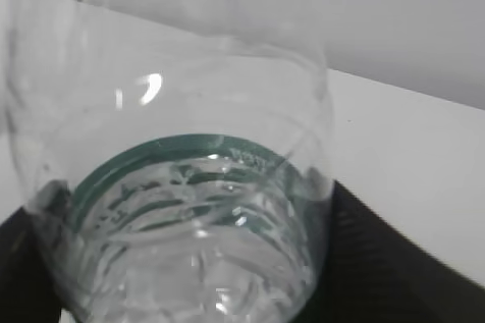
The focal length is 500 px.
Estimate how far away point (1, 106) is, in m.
0.336
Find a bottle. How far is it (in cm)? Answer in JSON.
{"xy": [169, 109], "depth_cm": 30.8}
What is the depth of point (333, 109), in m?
0.324
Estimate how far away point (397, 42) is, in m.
0.352
